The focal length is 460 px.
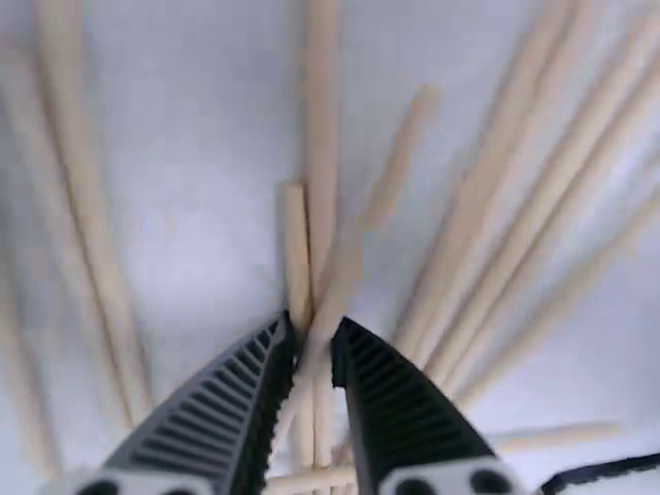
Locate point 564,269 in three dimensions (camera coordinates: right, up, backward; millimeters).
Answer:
(66, -6, -132)

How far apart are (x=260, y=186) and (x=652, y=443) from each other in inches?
8.47

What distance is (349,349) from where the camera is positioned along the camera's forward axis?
112 millimetres

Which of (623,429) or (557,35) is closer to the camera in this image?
(557,35)

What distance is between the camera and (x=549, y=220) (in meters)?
0.122

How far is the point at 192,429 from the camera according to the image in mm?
88

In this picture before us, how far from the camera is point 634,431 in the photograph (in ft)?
0.646

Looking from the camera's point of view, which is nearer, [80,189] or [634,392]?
[80,189]

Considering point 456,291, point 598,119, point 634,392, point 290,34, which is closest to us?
point 290,34

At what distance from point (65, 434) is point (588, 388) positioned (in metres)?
0.177

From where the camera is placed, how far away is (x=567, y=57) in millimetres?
94

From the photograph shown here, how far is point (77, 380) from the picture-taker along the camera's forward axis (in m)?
0.129

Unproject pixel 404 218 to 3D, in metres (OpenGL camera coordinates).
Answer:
(0.018, 0.008, -0.114)

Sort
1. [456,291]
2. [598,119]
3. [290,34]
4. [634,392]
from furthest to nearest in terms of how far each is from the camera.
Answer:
[634,392] → [456,291] → [598,119] → [290,34]

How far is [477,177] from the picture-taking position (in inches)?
4.34

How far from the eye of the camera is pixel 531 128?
0.104 meters

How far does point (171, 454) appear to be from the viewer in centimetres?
8.2

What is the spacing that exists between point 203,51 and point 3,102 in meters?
0.034

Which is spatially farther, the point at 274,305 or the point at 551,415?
the point at 551,415

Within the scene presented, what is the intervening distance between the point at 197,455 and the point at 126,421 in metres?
0.072

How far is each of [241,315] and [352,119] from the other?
6.2cm

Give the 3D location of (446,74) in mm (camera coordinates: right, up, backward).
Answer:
(22, 33, -88)

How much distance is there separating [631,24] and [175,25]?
3.44 inches
